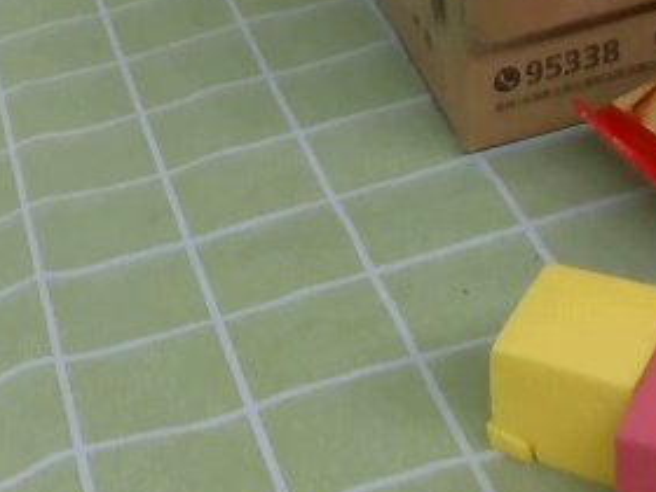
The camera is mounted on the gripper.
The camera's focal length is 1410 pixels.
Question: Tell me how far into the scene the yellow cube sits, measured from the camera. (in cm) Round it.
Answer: 33 cm.

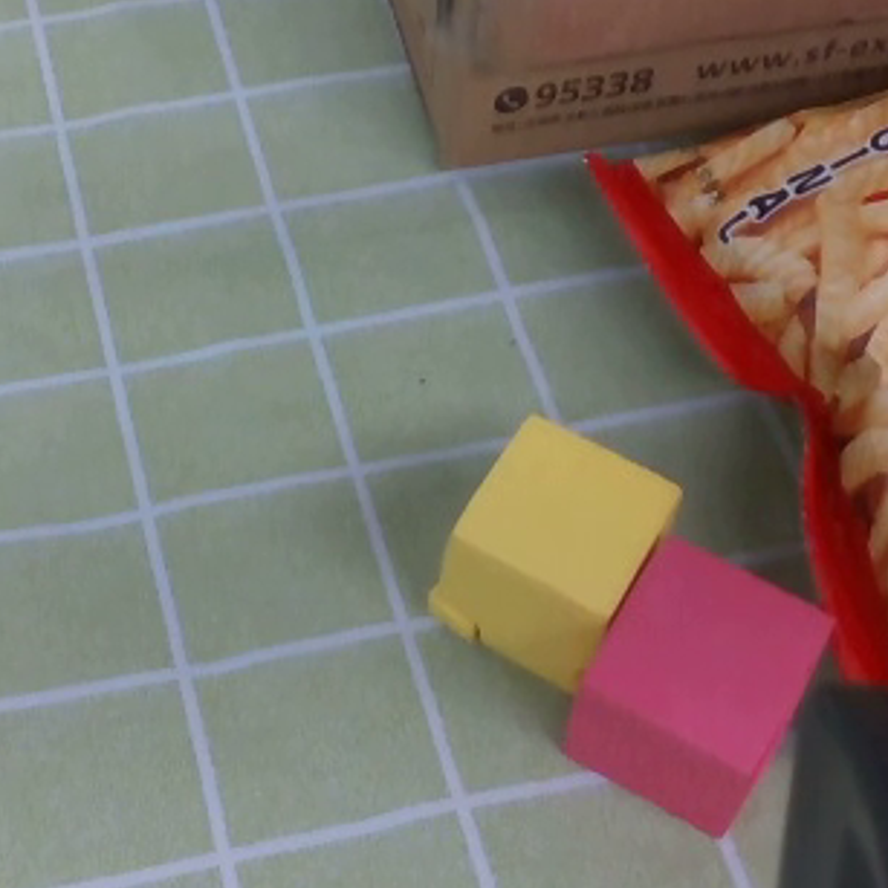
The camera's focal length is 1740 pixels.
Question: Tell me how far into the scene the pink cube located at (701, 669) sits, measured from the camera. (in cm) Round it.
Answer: 33 cm.

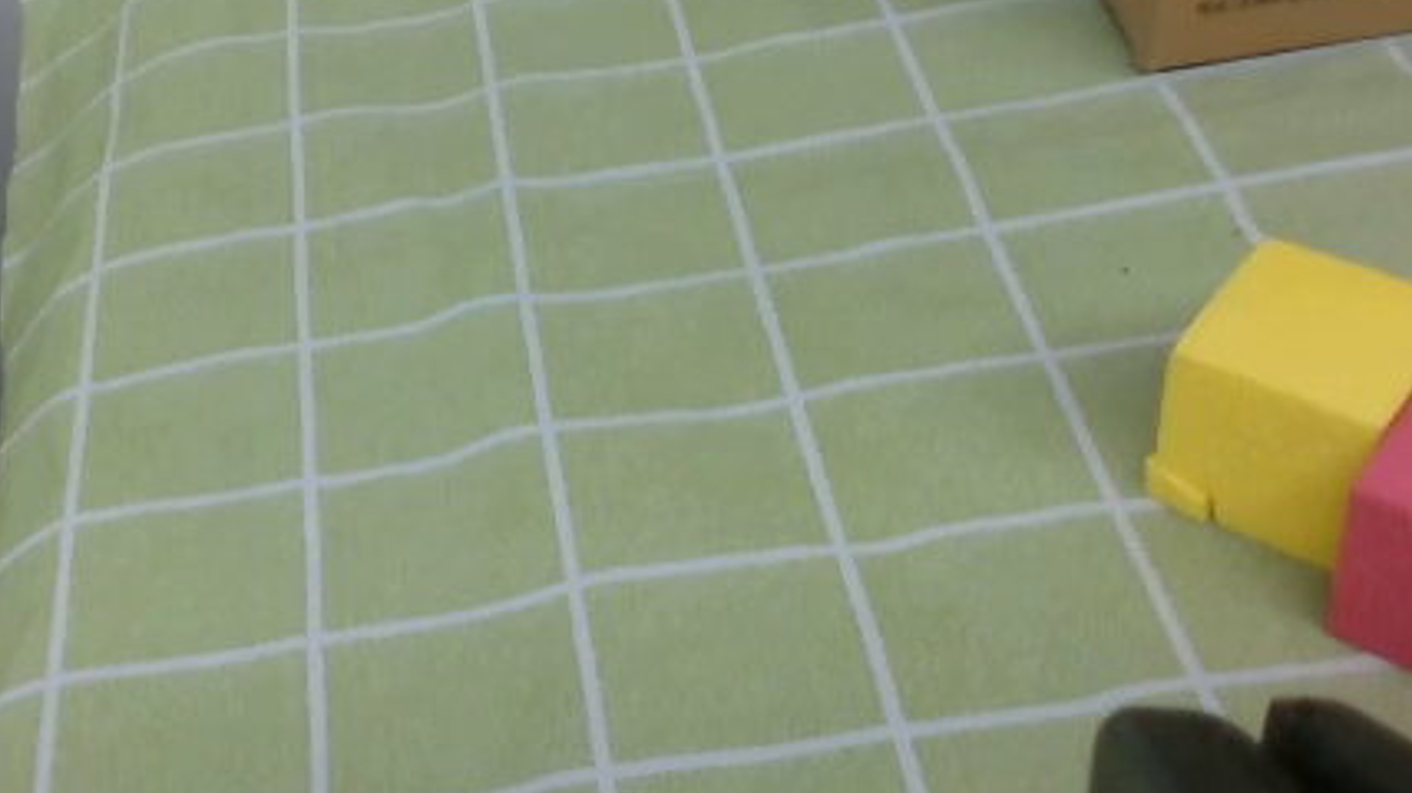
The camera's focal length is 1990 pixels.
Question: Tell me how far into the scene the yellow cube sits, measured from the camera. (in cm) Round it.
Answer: 33 cm.

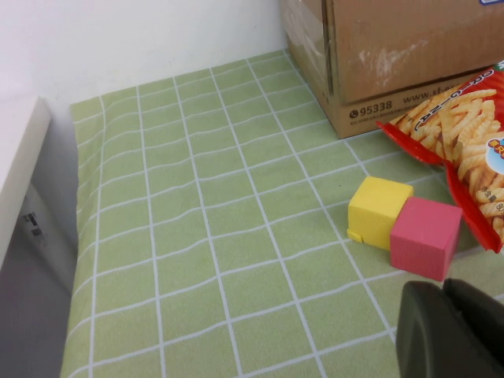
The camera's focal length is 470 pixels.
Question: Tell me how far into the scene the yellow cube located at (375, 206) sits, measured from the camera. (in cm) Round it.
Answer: 33 cm.

